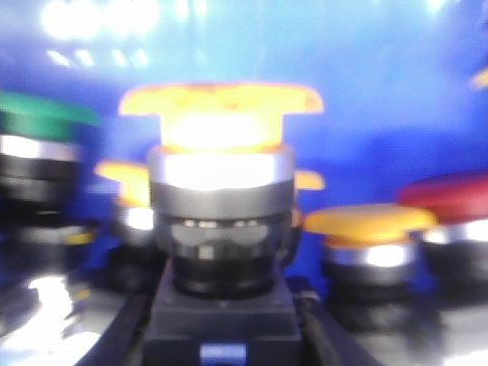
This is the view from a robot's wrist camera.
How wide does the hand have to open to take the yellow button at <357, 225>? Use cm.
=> 1.3 centimetres
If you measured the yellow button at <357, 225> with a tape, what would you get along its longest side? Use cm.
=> 3.9 centimetres
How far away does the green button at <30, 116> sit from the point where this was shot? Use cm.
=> 14.2 centimetres
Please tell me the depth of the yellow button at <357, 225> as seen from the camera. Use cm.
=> 14.5 centimetres
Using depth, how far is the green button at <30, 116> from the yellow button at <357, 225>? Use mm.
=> 100 millimetres
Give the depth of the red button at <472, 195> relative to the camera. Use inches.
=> 5.6 inches
